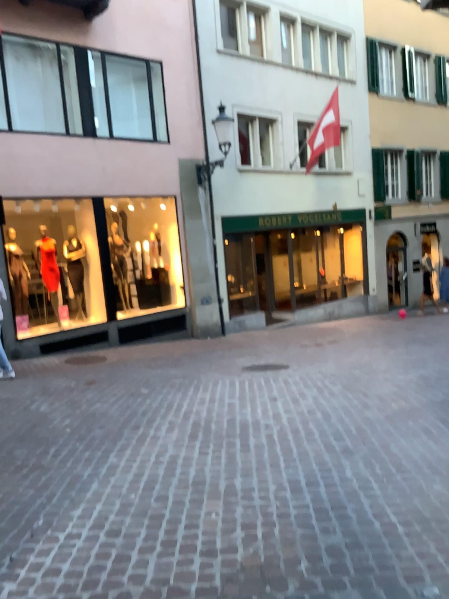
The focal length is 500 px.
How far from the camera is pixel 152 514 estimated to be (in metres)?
2.85

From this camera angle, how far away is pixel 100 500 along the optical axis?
3.05 meters

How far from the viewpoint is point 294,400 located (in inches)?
193

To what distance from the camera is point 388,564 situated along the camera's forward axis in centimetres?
230

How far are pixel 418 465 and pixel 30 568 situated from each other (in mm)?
2449

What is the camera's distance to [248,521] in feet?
8.90

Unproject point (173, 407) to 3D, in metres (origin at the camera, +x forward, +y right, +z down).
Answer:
(4.83, -0.49, 1.10)

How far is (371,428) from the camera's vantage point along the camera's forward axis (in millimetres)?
4098

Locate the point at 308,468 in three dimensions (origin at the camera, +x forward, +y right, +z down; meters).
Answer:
(3.37, 0.57, 1.18)

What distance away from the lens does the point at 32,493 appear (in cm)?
320

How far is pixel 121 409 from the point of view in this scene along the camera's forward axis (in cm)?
480

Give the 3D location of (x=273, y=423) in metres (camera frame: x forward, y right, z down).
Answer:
(4.30, 0.43, 1.12)

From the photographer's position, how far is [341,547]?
2436 millimetres

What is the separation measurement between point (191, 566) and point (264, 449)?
1466 millimetres
